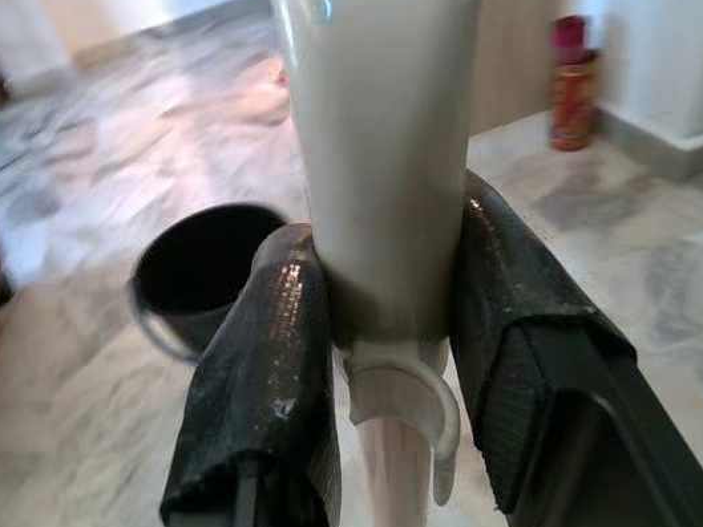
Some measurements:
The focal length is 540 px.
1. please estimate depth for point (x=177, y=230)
I'd estimate 1019 mm.
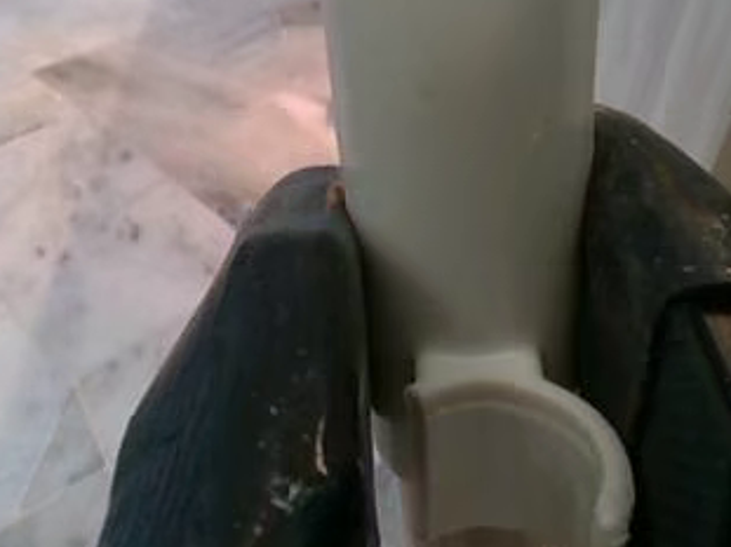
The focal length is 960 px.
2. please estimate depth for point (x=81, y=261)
I'd estimate 1284 mm.
